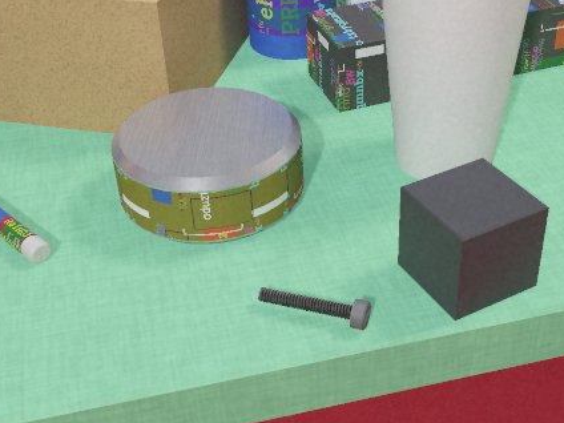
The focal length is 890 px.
depth from camera for the can near x=209, y=165
Measure in m. Round it. Leave out the unit.
=> 0.37
depth from camera for the cup near x=452, y=37
Measure in m. Round it. Leave out the unit.
=> 0.36
depth from camera for the spot at pixel x=202, y=200
Measure in m. Round it. Leave out the unit.
=> 0.37
depth from camera for the spot at pixel x=532, y=11
Measure in m. Round it. Leave out the unit.
=> 0.48
depth from camera for the spot at pixel x=115, y=306
Measure in m. Round it. Leave out the unit.
=> 0.36
depth from camera for the spot at pixel x=518, y=234
Measure in m. Round it. Leave out the unit.
=> 0.33
Please report the distance between the lens and the spot at pixel x=141, y=173. Measure in m. Round it. Leave out the unit.
=> 0.37
Checking: how far is the spot at pixel x=323, y=40 from my camera right now (m)? Round it. Leave out the unit.
=> 0.47
